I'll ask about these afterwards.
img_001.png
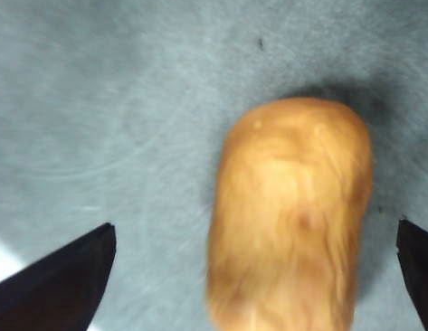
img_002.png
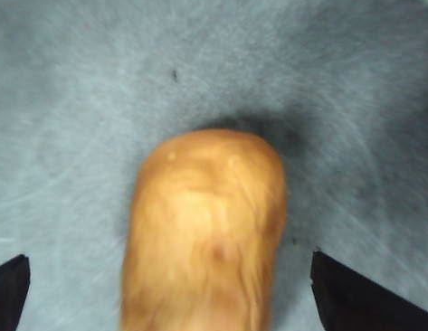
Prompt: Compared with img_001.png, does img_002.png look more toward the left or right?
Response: Right

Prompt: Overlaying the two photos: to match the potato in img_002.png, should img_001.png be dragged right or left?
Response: Left

